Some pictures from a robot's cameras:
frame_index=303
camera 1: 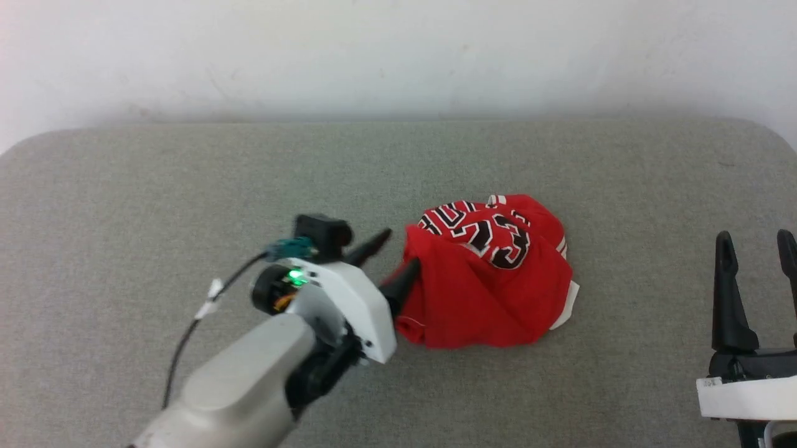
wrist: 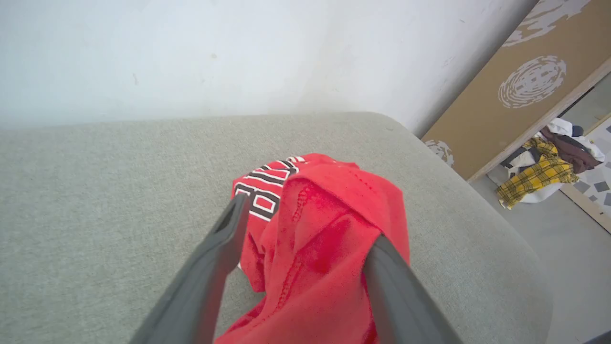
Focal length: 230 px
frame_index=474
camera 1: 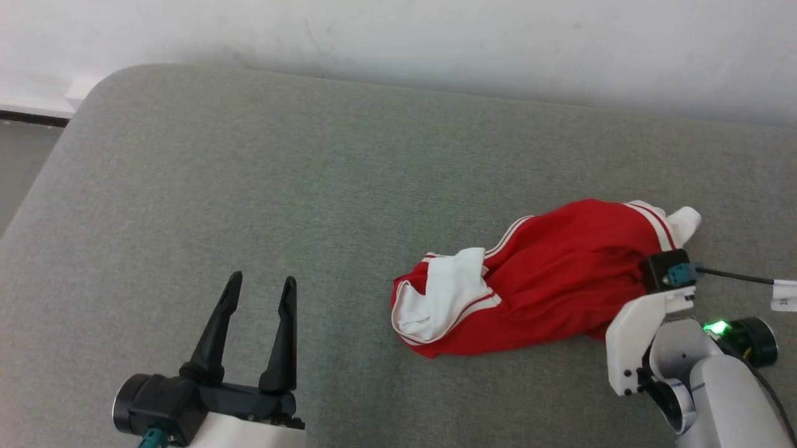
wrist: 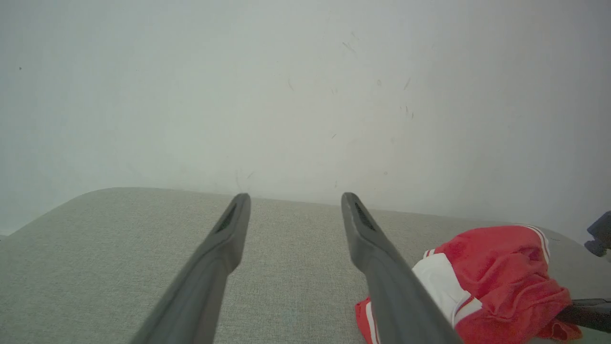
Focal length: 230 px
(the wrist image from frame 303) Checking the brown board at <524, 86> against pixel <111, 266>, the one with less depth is pixel <111, 266>.
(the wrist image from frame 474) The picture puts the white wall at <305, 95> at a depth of 540mm.
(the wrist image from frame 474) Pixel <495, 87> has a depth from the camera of 533mm.
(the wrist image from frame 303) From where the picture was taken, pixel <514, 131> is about 742mm away.
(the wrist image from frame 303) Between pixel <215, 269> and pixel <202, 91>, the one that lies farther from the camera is pixel <202, 91>.
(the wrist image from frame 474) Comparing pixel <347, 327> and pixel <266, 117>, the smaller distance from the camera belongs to pixel <347, 327>.
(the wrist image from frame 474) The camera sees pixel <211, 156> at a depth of 598mm.
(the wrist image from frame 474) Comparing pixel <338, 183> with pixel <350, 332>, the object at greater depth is pixel <338, 183>.
